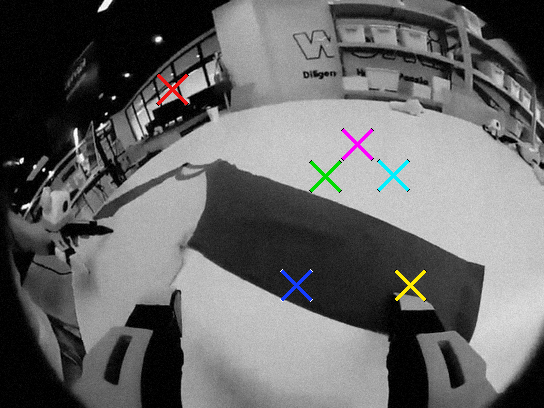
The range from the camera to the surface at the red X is 3.176 meters.
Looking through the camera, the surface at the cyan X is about 0.217 meters away.
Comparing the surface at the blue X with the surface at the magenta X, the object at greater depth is the surface at the magenta X.
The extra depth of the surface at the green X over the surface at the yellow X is 0.136 meters.
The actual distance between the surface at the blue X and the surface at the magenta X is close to 0.288 meters.
